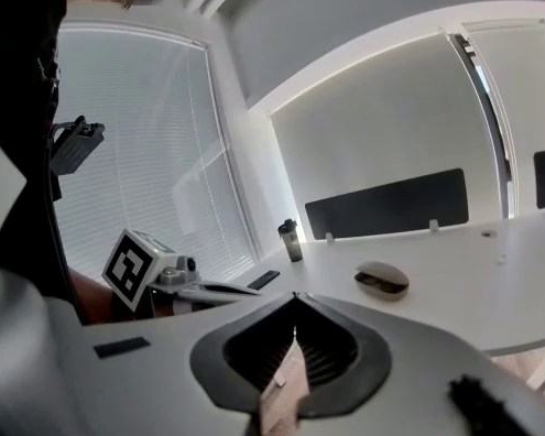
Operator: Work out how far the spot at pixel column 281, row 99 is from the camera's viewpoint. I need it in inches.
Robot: 40.7 in
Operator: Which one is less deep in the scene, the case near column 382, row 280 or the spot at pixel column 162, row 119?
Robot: the case near column 382, row 280
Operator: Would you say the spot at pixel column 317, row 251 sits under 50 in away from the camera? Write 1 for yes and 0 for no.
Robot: 1
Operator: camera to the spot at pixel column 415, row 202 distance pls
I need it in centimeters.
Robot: 55.3 cm
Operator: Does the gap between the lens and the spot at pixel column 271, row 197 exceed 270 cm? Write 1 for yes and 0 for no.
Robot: 0
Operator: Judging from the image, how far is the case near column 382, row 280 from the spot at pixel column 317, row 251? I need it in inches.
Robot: 18.7 in
